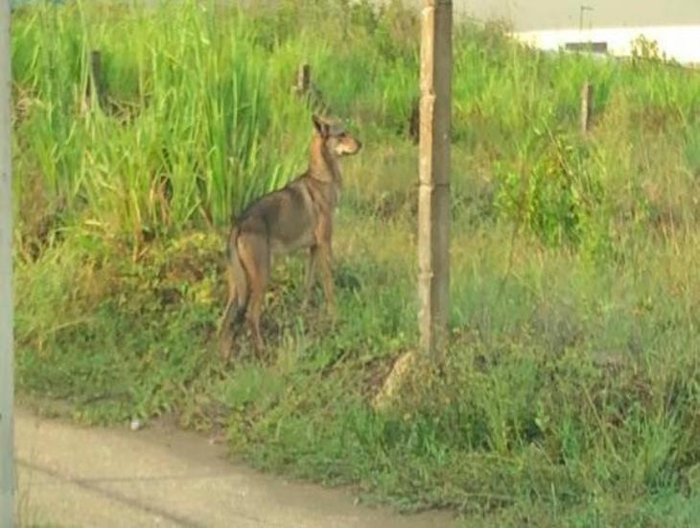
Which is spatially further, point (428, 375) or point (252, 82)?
point (252, 82)

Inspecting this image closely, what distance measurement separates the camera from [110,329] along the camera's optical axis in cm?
883

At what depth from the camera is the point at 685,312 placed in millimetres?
7410

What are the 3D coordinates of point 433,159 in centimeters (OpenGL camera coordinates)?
(39, 49, -720)

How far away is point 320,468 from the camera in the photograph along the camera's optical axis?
22.3 feet

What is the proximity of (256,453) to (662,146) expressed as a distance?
7.23 metres

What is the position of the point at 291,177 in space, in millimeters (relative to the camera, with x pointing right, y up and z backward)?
(-371, 546, -9703)

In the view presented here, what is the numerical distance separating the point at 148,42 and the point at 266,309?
305cm

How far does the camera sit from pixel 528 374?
6.78 metres

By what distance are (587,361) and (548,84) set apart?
1170 centimetres

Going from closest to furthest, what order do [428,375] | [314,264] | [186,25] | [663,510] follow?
[663,510] < [428,375] < [314,264] < [186,25]

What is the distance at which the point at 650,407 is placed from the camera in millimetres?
6598

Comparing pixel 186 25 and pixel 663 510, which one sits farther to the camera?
pixel 186 25

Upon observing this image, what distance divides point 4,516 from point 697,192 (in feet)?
24.9

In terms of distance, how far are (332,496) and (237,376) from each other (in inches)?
55.4

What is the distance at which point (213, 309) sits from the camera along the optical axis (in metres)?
8.77

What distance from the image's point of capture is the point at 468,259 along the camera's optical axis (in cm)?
906

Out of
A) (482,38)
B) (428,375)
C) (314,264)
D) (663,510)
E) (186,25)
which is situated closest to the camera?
(663,510)

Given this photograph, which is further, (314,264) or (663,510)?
(314,264)

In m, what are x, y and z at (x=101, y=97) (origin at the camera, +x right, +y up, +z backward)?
(-1.81, 1.21, -11.22)

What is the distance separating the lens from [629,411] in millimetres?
6586

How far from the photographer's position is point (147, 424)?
7.74m

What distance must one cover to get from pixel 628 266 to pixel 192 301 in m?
2.48
